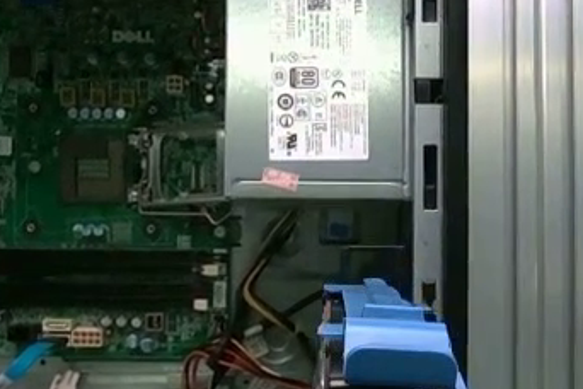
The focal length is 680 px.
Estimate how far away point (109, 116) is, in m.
0.419
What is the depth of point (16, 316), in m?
0.419
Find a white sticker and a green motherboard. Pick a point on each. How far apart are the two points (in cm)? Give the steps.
White sticker: pixel (316, 16), depth ≈ 29.1 cm
Green motherboard: pixel (33, 166), depth ≈ 41.9 cm
Difference in the image plane ≈ 18.6 cm
Depth difference = 41.9 - 29.1 = 12.8 cm
Total distance = √(difference in the image plane² + depth difference²) = √(18.6² + 12.8²) = 22.6 cm
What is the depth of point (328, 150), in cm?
29.0
